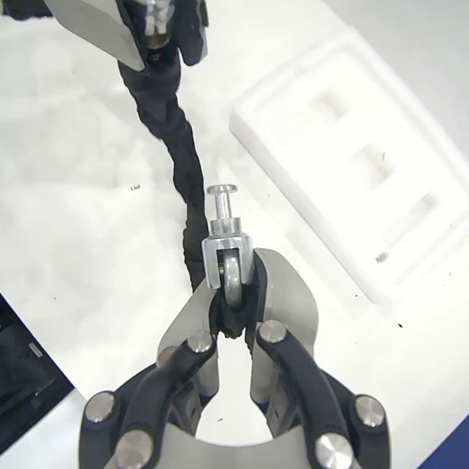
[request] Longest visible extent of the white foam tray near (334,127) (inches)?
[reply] 12.1
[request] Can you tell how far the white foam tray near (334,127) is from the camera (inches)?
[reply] 12.7
